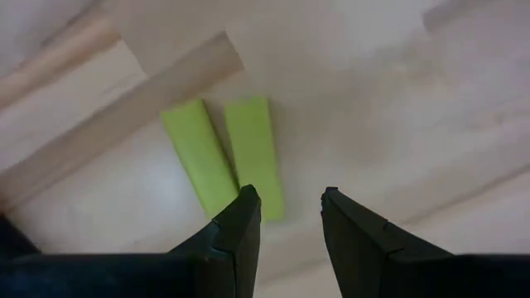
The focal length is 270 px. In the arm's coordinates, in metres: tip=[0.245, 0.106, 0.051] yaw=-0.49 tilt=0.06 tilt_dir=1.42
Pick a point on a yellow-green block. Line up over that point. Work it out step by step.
Yellow-green block: at (186, 122)
Where the gripper would land: (285, 152)
Error right in the picture ~ -0.058 m
Error up in the picture ~ 0.021 m
Picture right, in the arm's axes = (cos(yaw), sin(yaw)) = (cos(-0.49), sin(-0.49)) = (0.882, -0.471)
Picture up, in the arm's axes = (-sin(yaw), cos(yaw)) = (0.471, 0.882)
Move = error right * picture right + error up * picture up = -0.058 * (0.882, -0.471) + 0.021 * (0.471, 0.882) = (-0.041, 0.046) m
Target = tip + move = (0.245, 0.106) + (-0.041, 0.046) = (0.204, 0.152) m
Distance to move = sqrt((-0.041)**2 + 0.046**2) = 0.062 m
Already lined up (within 0.02 m)? 0.062 >= 0.02, so no
